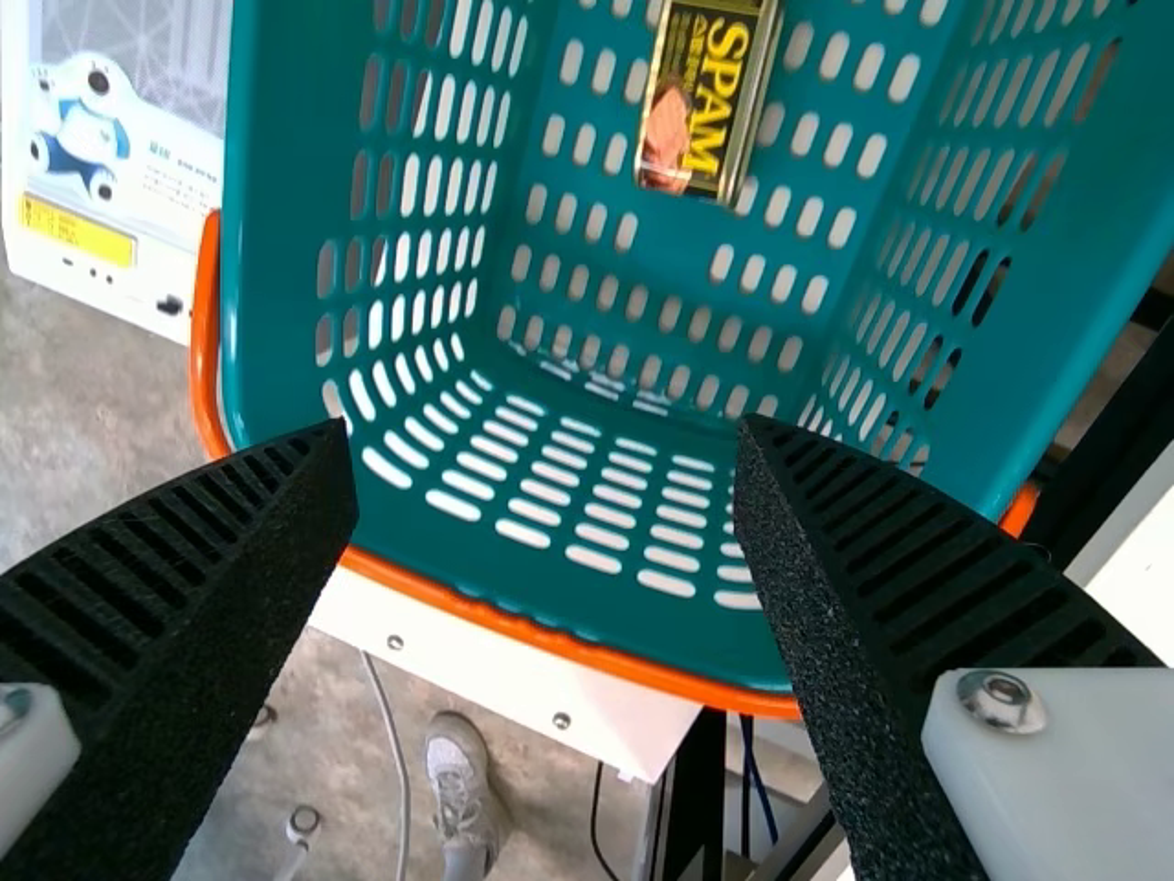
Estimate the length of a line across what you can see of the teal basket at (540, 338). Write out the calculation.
Actual size ≈ 26.5 cm
Edge pixels: (221, 347), (1107, 347)
Size in the image = 1107 - 221 = 886 px
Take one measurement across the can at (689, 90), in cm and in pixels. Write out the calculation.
Actual size ≈ 5.5 cm
Edge pixels: (647, 82), (762, 105)
Size in the image = √((762 - 647)² + (105 - 82)²) = 117 px
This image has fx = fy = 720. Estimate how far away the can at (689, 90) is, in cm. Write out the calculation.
Depth = focal length · actual size / size in the image = 720 · 5.5 / 117 = 33.8 cm
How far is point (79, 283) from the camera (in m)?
0.556
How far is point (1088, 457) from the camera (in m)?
0.194
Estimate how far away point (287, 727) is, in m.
1.600
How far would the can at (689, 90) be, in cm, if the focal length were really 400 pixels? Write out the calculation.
Depth = focal length · actual size / size in the image = 400 · 5.5 / 117 = 18.8 cm
